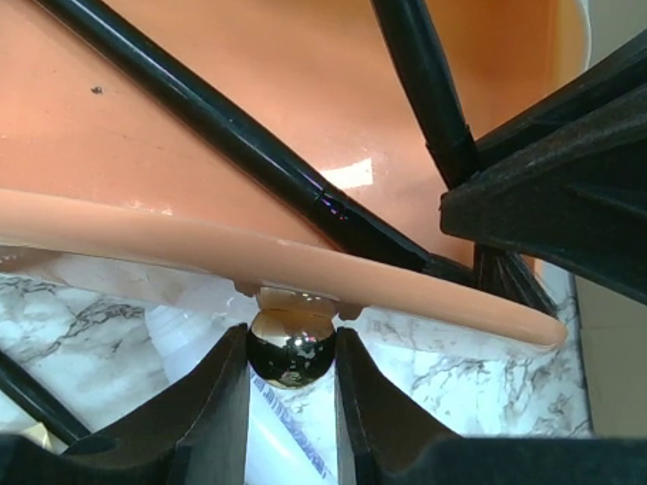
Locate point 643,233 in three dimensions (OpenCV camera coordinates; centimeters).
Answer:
(7.2, -0.2, 12.6)

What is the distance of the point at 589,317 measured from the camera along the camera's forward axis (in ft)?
1.65

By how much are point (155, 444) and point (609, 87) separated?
12.2 cm

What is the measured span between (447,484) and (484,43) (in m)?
0.23

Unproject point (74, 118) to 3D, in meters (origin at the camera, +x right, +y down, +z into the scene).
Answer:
(-0.067, -0.033, 0.151)

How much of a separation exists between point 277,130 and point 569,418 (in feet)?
1.43

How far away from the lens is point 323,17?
0.20m

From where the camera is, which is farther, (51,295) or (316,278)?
(51,295)

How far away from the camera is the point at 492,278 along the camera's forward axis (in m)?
0.17

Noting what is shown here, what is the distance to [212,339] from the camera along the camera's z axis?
300mm

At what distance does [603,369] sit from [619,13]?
303mm

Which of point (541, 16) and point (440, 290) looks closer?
point (440, 290)

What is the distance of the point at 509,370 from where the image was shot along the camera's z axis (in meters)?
0.47

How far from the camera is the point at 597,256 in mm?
136

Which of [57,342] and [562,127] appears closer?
[562,127]

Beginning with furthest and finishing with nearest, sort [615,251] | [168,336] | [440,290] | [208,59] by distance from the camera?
1. [168,336]
2. [208,59]
3. [615,251]
4. [440,290]

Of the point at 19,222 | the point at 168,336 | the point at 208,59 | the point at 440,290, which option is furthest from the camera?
the point at 168,336

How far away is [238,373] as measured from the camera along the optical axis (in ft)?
0.38

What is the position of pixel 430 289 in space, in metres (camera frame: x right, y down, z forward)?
(0.021, 0.009, 0.111)

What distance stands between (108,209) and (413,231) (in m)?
0.13

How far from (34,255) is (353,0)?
149 millimetres

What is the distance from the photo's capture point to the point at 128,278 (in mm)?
116

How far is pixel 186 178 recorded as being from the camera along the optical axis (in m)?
0.17
